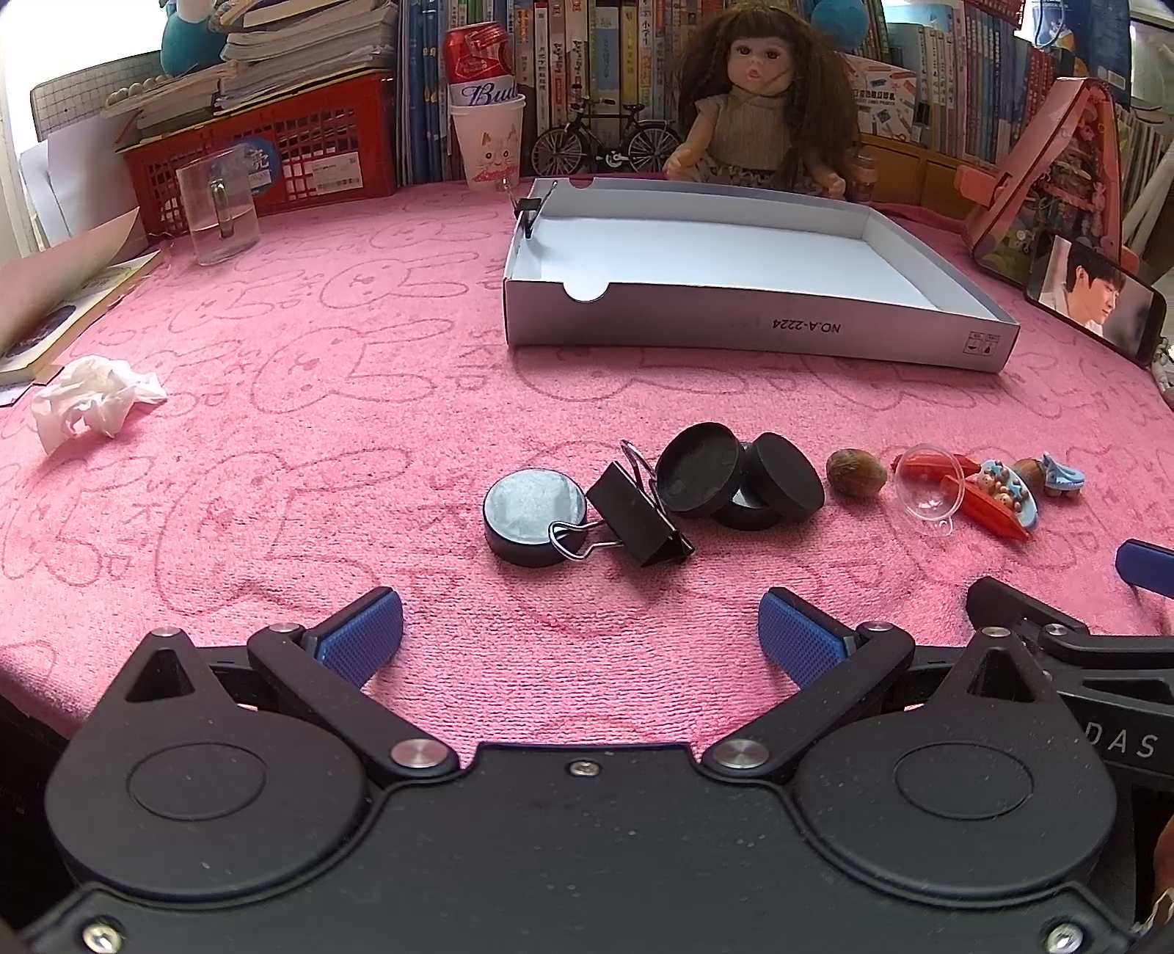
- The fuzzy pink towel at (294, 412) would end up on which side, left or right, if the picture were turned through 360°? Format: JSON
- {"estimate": "left"}
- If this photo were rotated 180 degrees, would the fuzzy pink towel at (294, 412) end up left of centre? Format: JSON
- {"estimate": "no"}
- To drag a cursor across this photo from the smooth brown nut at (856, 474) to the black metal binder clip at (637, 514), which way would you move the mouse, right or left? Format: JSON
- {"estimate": "left"}
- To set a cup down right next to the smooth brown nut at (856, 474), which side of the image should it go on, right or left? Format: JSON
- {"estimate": "right"}
